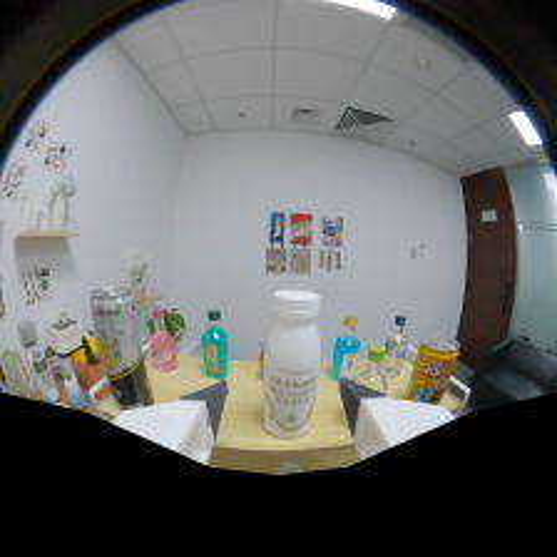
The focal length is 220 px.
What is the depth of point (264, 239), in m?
1.99
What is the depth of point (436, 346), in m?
0.18
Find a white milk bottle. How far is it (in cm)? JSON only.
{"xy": [292, 349], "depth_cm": 16.9}
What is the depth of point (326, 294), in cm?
205.2
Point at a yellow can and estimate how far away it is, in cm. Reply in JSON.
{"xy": [438, 354], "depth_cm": 17.4}
